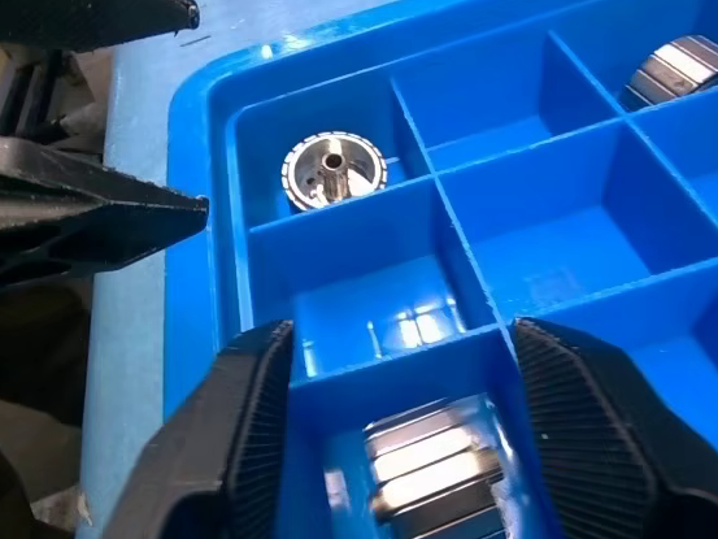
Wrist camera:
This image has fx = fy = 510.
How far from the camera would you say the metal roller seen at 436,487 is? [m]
Approx. 0.108 m.
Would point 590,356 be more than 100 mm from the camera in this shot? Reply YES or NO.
NO.
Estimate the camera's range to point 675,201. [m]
Approx. 0.134 m.
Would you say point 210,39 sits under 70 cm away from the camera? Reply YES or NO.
YES.
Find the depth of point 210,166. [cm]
Approx. 13.9 cm.
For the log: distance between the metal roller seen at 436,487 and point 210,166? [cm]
Approx. 9.9 cm.
